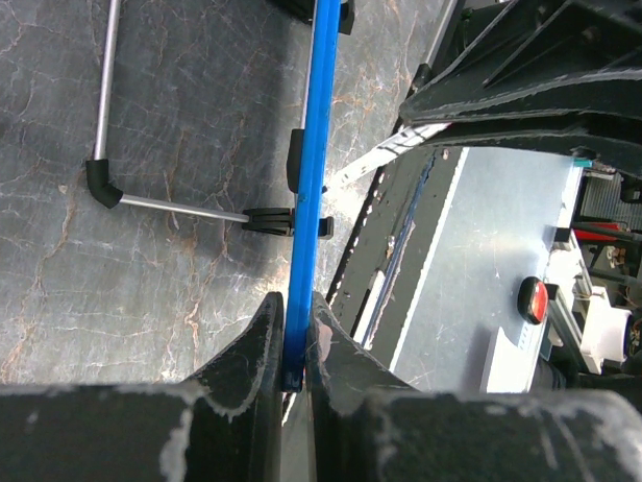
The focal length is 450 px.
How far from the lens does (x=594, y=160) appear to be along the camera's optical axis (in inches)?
7.77

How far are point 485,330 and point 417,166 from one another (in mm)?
282

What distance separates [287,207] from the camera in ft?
1.077

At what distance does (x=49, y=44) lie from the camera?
0.204m

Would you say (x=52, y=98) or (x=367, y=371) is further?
(x=52, y=98)

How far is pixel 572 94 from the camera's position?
0.579 ft

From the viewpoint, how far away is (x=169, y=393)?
36 mm

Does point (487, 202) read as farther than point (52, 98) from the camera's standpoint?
Yes

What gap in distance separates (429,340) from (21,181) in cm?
42.1

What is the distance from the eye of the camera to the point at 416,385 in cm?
48.9

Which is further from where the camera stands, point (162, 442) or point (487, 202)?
point (487, 202)

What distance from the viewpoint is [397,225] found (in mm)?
441

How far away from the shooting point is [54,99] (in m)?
0.208

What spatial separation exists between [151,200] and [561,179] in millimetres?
804

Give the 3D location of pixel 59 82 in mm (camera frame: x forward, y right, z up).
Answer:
(209, -125, 75)

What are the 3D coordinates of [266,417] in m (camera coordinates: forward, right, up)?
(0.064, -0.008, -0.026)

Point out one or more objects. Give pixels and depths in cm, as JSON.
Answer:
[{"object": "whiteboard", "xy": [316, 98], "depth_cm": 10.9}]

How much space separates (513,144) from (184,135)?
0.176 meters
